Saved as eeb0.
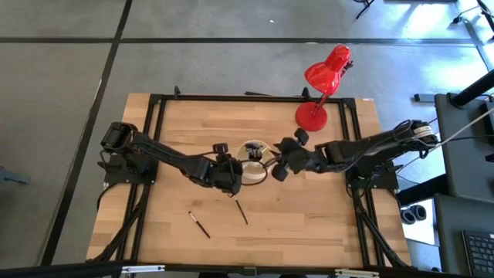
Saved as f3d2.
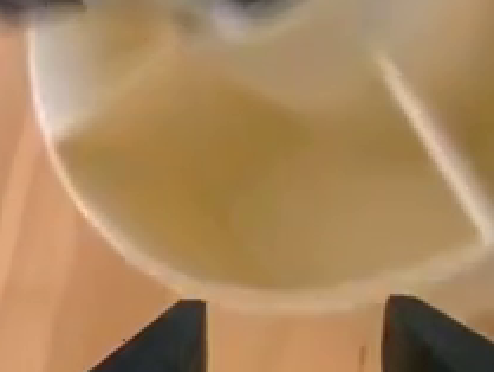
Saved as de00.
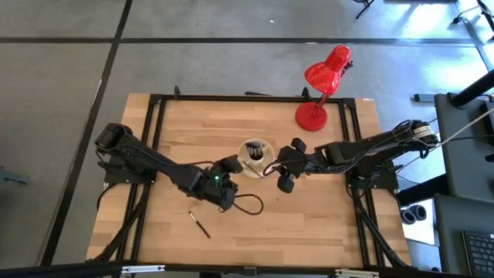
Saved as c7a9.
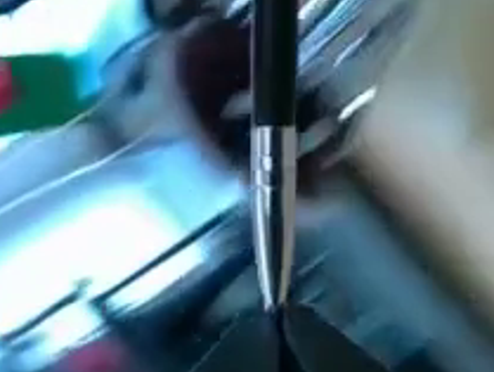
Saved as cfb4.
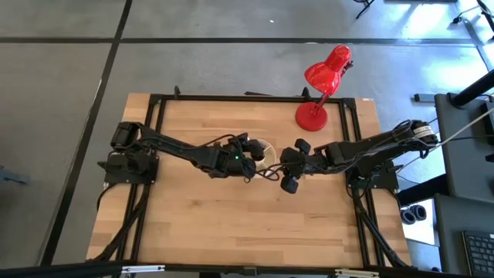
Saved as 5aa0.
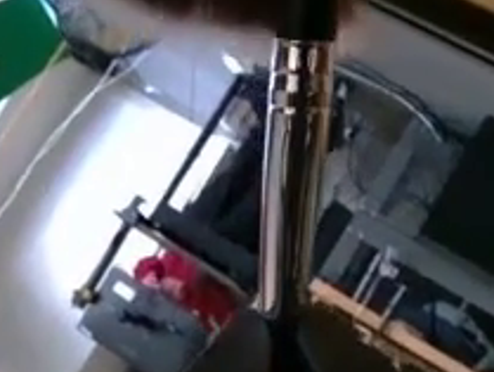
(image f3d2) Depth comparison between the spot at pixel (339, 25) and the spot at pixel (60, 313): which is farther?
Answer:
The spot at pixel (60, 313) is further.
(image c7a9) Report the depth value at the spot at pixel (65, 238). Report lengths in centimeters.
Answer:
About 371.8 cm.
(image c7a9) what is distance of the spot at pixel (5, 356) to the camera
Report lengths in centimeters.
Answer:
It's about 341.7 cm away.
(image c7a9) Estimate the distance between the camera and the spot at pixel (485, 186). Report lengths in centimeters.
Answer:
I'd estimate 41.3 cm.
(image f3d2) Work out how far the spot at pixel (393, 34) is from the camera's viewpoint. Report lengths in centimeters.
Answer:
Roughly 13.4 cm from the viewpoint.
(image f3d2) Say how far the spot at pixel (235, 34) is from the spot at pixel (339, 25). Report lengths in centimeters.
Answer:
About 1.7 cm apart.
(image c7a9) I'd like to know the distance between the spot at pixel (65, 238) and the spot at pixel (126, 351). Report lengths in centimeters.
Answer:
The distance is about 65.2 cm.
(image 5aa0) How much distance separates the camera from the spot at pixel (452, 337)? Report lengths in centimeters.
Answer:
Roughly 302.5 cm.
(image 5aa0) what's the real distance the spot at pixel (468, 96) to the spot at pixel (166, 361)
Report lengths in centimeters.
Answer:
It comes to 164.3 cm.
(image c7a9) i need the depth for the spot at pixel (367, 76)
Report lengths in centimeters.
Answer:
The depth is 18.2 cm.
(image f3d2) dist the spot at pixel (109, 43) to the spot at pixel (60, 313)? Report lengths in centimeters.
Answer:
About 12.7 cm.
